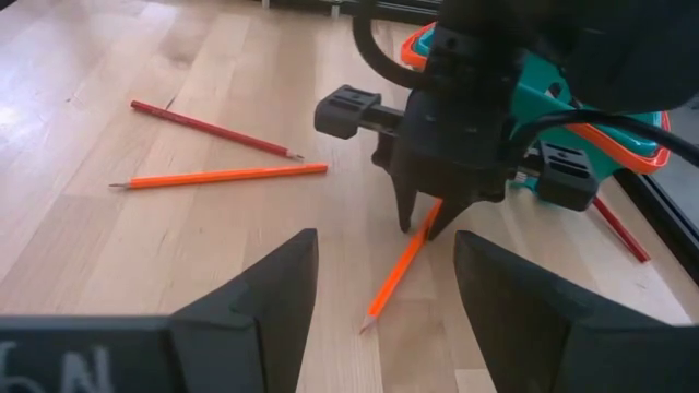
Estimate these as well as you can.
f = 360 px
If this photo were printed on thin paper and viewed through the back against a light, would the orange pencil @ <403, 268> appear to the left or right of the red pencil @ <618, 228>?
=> right
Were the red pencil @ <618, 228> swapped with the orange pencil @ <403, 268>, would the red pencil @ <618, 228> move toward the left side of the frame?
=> yes
